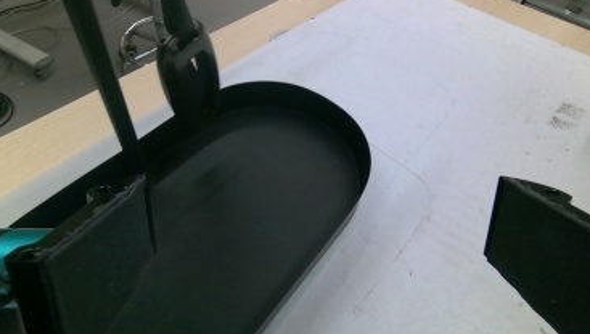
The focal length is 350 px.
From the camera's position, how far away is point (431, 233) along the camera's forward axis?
0.868 ft

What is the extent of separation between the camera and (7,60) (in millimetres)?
1295

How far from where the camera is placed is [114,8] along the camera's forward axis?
61.74 inches

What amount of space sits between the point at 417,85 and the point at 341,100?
0.306ft

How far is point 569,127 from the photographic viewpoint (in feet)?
1.188

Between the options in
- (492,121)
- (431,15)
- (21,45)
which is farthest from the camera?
(21,45)

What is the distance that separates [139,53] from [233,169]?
46.04 inches

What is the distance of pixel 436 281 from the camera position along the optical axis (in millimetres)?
240

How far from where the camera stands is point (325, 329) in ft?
0.698

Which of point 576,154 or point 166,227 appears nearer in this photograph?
point 166,227

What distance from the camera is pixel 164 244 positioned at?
234mm

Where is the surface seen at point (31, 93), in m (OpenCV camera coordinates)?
(-0.939, -0.261, 1.198)

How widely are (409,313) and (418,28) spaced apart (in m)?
0.367

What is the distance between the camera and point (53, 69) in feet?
4.225

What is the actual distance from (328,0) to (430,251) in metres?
0.402

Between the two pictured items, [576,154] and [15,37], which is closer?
[576,154]

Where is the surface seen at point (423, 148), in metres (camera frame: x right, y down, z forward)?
(0.117, -0.017, 0.321)
